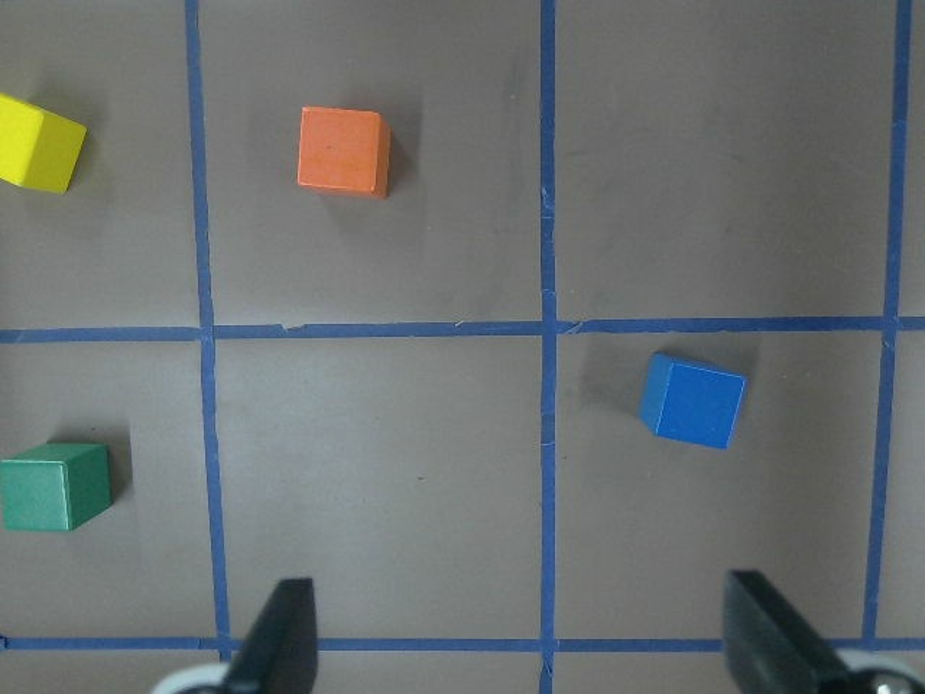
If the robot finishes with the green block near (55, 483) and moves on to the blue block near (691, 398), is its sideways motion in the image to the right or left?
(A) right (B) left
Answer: (A) right
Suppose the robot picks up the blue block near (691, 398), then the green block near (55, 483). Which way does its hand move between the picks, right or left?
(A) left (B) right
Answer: (A) left
